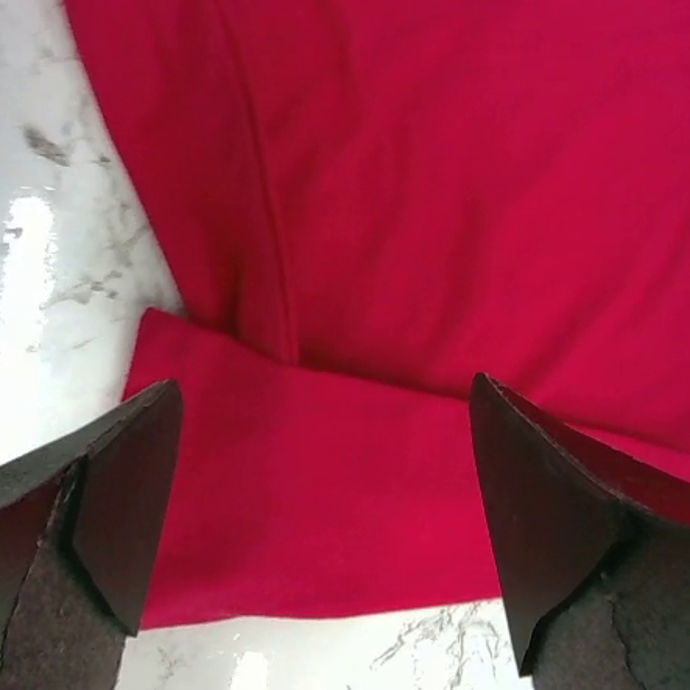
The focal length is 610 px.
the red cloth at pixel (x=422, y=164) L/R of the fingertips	right
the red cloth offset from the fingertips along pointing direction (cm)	11.0
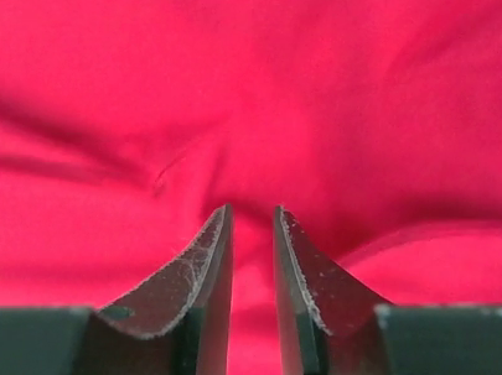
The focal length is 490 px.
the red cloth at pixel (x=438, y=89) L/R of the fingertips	right
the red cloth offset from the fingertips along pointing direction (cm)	6.0
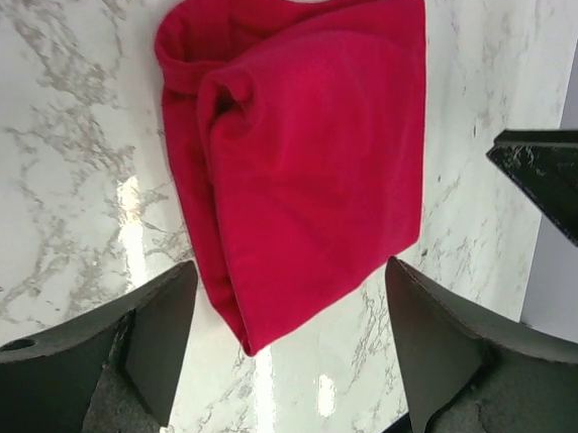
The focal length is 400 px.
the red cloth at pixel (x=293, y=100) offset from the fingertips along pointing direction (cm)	11.3
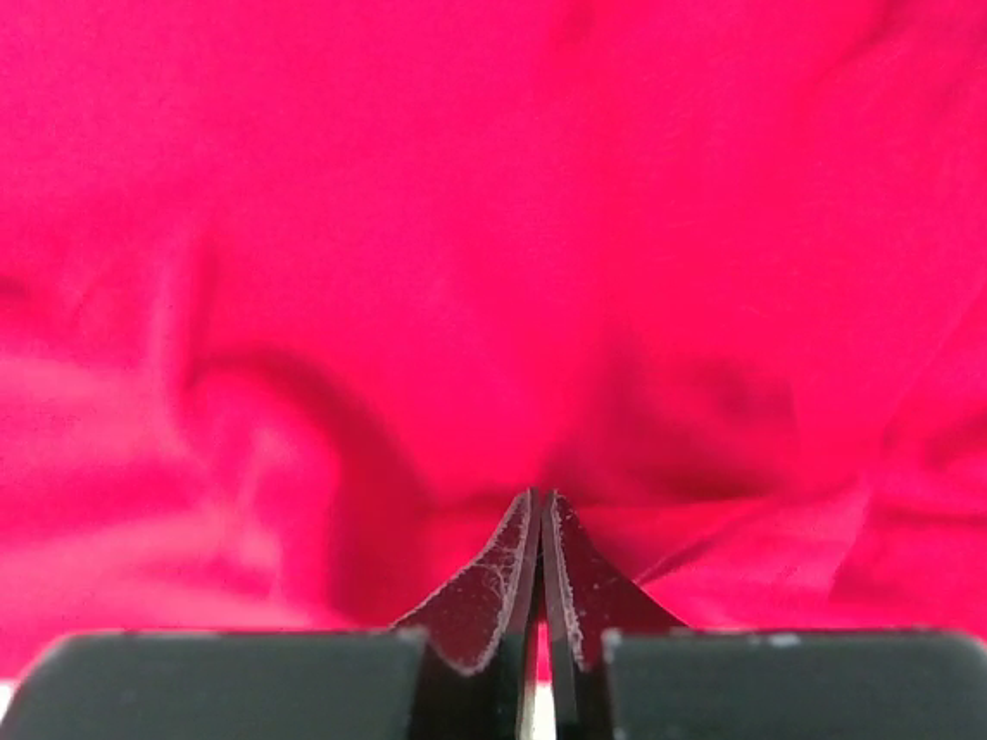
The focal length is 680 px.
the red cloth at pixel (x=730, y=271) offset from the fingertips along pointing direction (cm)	3.3
